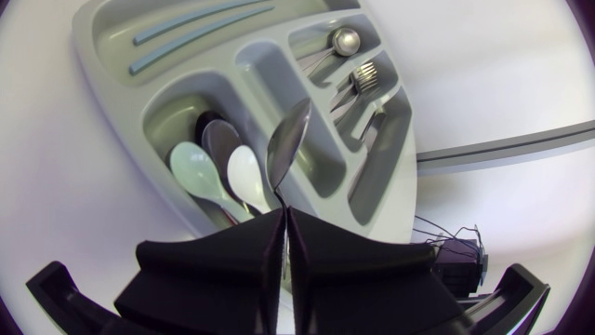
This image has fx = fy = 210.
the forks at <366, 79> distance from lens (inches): 11.8
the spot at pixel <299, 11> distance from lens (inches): 9.4
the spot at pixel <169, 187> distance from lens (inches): 3.7
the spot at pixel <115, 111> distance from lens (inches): 3.0
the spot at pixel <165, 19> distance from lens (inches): 4.7
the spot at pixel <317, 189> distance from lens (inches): 6.7
